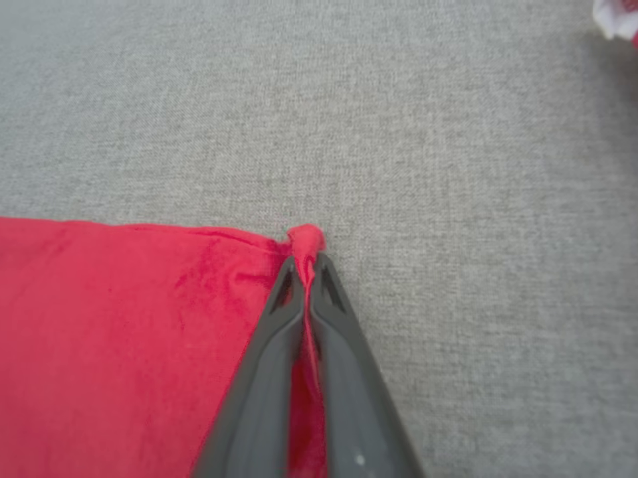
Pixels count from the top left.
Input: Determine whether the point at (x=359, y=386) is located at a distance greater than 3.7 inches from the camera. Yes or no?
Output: No
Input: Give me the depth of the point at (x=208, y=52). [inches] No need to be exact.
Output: About 6 inches
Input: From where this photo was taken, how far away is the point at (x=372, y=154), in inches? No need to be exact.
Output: About 5 inches
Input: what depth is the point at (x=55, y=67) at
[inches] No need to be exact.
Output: About 7 inches
